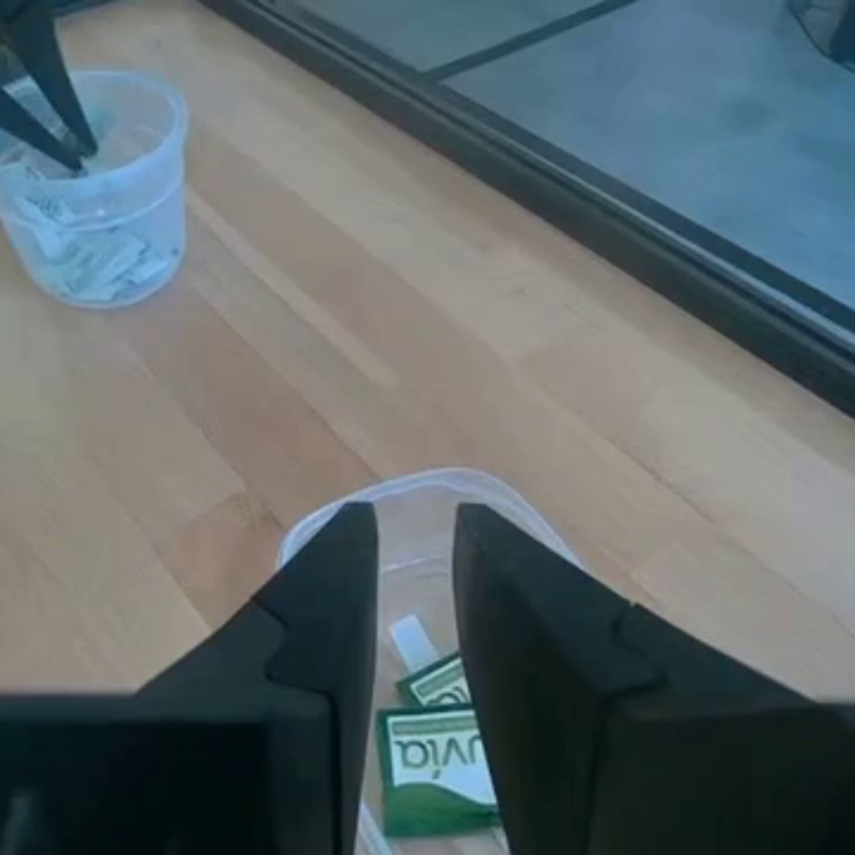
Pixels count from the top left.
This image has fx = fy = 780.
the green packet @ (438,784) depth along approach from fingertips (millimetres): 95
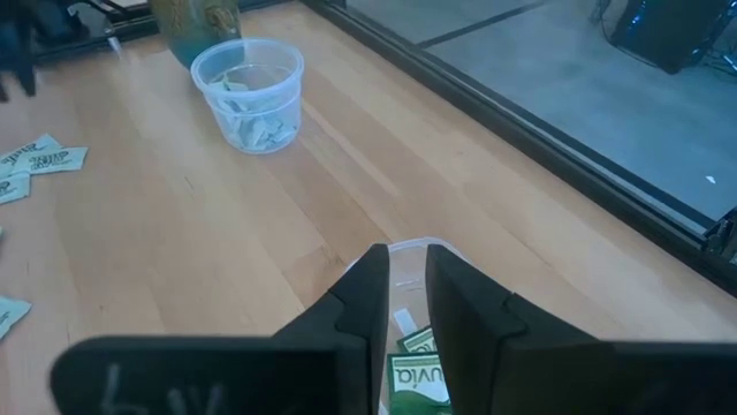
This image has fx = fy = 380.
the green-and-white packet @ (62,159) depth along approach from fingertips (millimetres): 293
